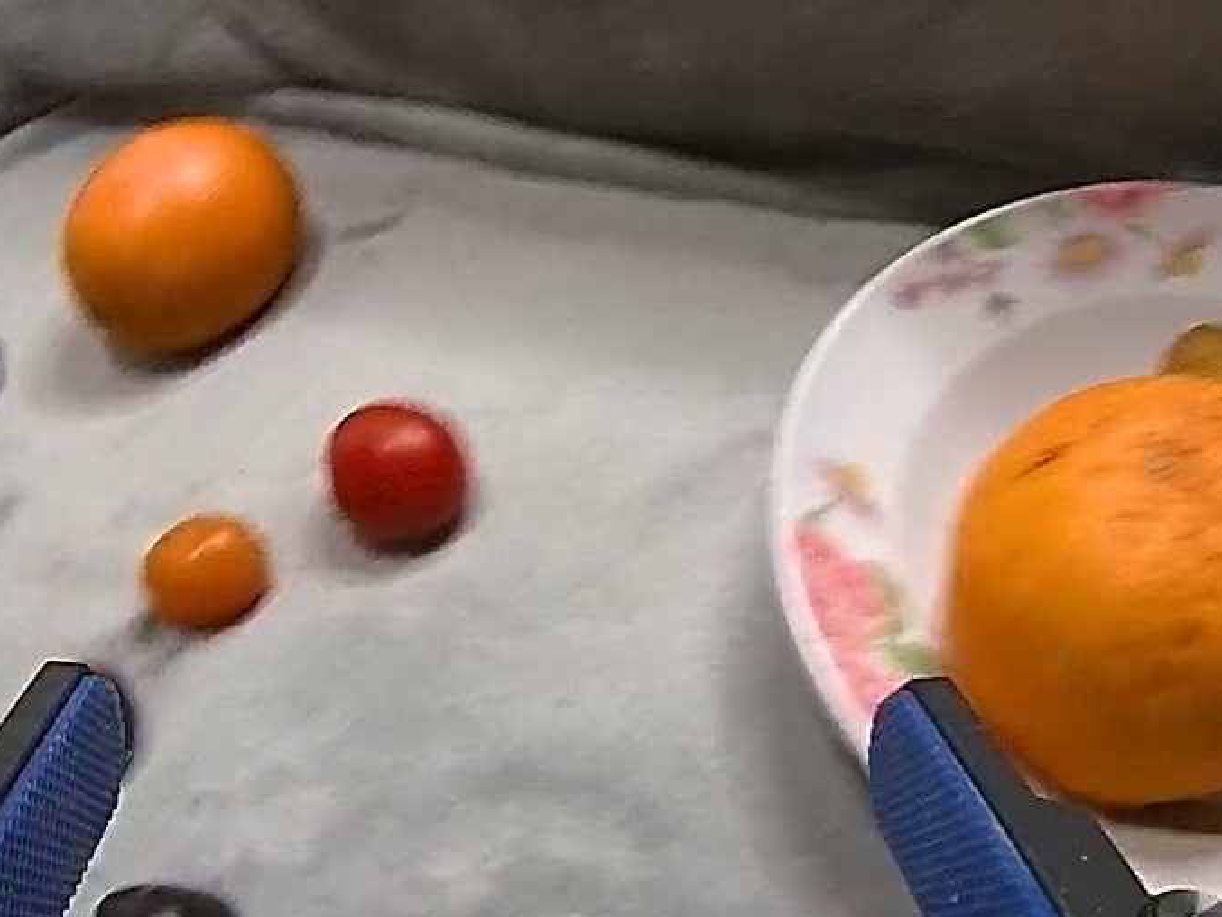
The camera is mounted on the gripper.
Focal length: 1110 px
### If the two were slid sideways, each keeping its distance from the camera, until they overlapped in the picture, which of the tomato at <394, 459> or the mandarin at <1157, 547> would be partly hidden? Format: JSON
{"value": "the tomato"}

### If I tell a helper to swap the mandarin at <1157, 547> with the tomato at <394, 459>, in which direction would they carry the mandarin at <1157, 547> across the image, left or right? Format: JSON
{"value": "left"}

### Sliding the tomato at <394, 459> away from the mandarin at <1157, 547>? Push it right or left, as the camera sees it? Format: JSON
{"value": "left"}

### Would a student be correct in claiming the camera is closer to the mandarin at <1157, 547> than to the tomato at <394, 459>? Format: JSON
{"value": "yes"}

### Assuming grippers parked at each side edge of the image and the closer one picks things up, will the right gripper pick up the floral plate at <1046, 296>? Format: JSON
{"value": "yes"}

